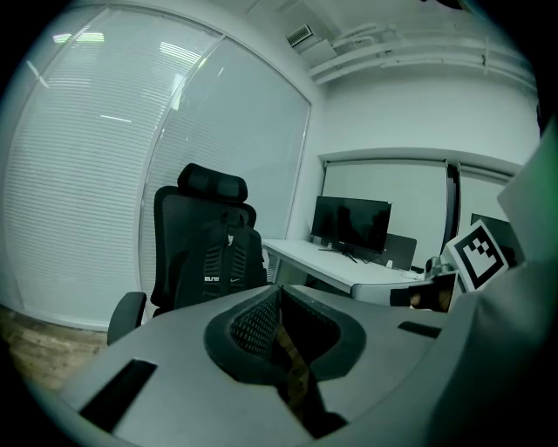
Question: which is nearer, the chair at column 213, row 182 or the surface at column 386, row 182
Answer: The chair at column 213, row 182.

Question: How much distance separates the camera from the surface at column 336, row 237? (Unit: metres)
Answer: 1.061 m.

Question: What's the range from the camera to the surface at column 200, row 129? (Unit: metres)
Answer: 0.657 m.

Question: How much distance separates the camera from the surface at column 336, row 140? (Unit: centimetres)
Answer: 133.8 cm.

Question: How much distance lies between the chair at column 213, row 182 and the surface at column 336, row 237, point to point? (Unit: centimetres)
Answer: 100.1 cm.

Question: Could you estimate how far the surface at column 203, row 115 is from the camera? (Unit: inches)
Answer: 25.4 in.

